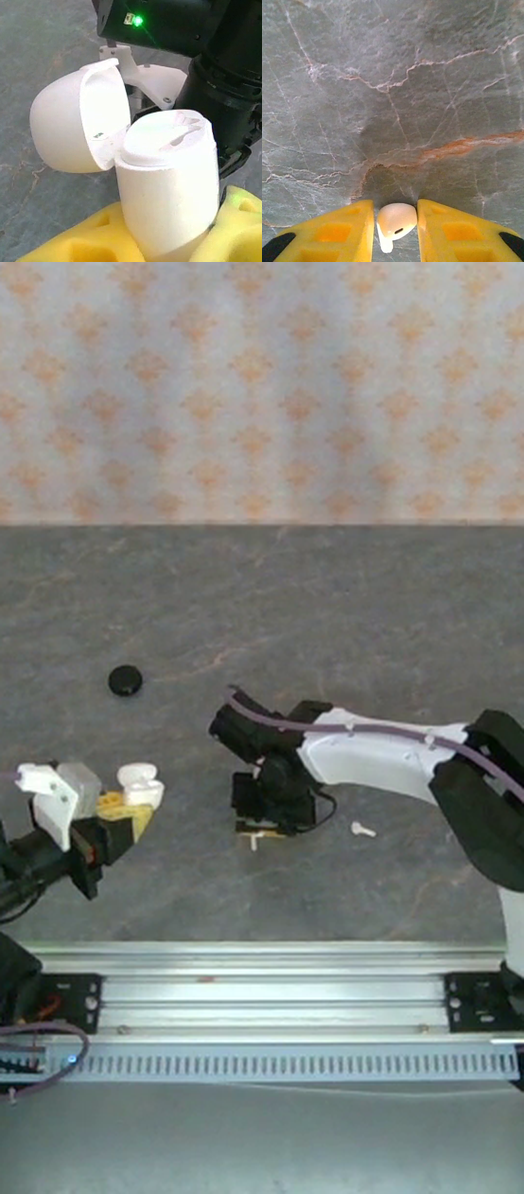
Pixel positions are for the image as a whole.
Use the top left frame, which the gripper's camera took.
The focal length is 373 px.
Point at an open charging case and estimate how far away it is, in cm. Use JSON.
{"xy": [163, 183], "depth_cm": 6.7}
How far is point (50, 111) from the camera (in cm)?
7.0
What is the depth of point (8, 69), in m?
0.410
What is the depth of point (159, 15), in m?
0.197
